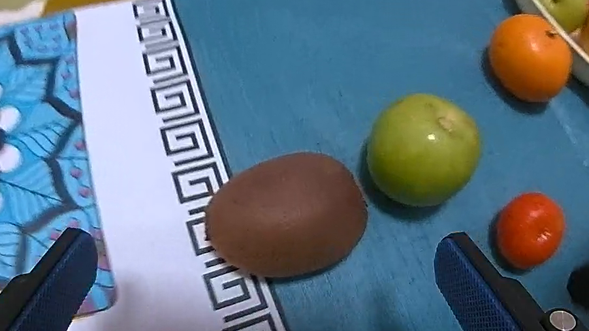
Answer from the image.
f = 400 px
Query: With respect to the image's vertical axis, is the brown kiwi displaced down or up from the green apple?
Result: down
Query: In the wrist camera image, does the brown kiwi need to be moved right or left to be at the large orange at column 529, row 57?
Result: right
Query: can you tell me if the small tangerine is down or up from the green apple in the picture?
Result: down
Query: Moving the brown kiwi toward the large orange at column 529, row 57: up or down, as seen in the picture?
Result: up
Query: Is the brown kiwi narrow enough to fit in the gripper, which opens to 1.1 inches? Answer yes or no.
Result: no
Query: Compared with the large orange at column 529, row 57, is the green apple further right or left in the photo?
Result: left
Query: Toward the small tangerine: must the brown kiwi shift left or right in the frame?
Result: right
